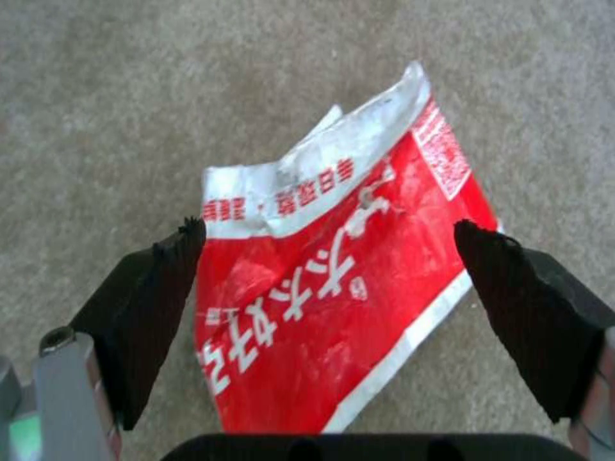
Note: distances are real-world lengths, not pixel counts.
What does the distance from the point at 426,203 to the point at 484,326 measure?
0.198ft

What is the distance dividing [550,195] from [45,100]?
0.295 metres

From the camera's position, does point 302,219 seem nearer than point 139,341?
No

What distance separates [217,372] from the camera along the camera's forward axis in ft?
0.393

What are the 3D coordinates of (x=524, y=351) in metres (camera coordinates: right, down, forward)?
(0.063, 0.026, 0.090)

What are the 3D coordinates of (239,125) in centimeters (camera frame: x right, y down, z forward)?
(-3.8, -4.5, 17.5)

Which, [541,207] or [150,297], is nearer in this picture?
[150,297]

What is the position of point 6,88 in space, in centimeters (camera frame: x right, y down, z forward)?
(-15.4, -5.5, 15.9)

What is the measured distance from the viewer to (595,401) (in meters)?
0.071

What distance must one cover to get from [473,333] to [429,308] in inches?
1.38

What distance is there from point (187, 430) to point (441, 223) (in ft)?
0.439

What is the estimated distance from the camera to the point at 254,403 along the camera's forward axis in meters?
0.121

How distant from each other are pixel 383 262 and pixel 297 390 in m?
0.057

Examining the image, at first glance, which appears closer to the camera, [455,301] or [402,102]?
[402,102]

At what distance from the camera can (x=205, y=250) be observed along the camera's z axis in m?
0.121

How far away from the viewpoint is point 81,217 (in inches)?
5.76

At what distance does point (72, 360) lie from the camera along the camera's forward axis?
63 mm

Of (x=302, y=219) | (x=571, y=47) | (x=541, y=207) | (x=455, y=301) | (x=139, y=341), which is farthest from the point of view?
(x=571, y=47)

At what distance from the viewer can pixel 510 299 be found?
9.5cm

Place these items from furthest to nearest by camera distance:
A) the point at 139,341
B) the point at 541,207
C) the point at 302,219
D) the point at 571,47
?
the point at 571,47 > the point at 541,207 > the point at 302,219 > the point at 139,341

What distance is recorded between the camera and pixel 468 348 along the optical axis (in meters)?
0.159

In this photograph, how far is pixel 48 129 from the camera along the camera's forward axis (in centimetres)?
15.6

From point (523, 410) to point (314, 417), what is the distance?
0.109 meters
